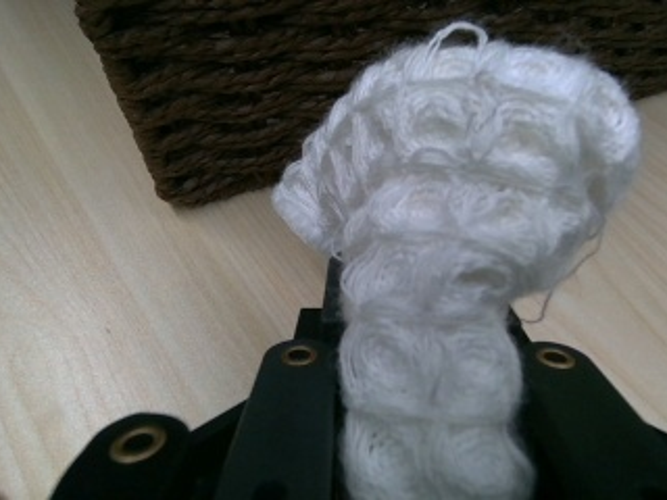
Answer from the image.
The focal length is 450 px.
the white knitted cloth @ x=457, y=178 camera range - 68 mm
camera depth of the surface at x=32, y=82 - 191 mm
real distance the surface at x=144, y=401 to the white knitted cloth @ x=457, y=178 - 116 mm
